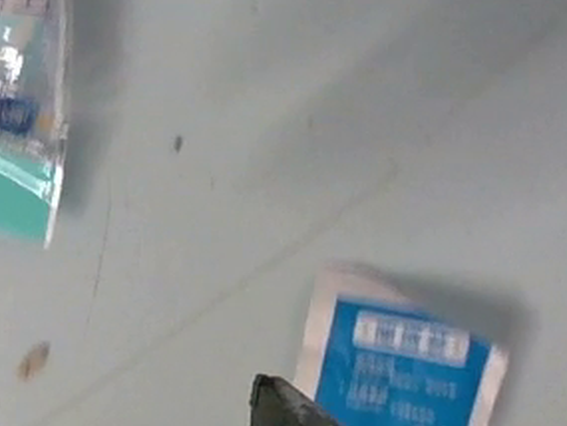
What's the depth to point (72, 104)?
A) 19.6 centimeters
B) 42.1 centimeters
A
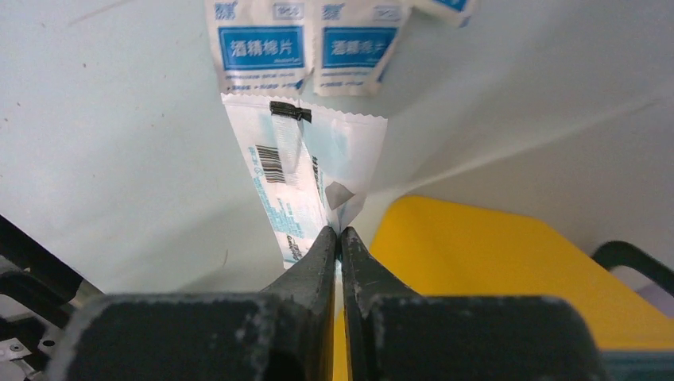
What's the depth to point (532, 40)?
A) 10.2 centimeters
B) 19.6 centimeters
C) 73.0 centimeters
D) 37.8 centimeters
B
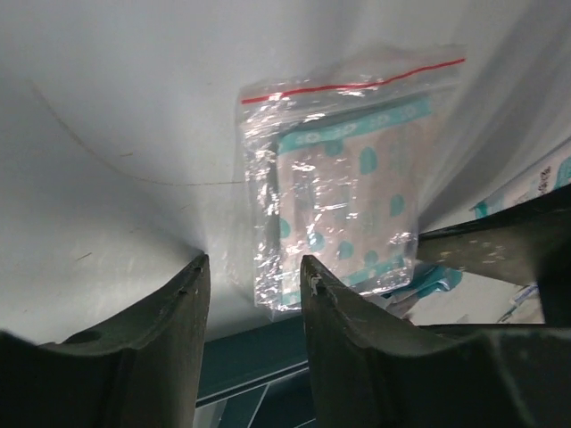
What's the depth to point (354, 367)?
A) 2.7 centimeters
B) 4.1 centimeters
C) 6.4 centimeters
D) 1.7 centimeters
C
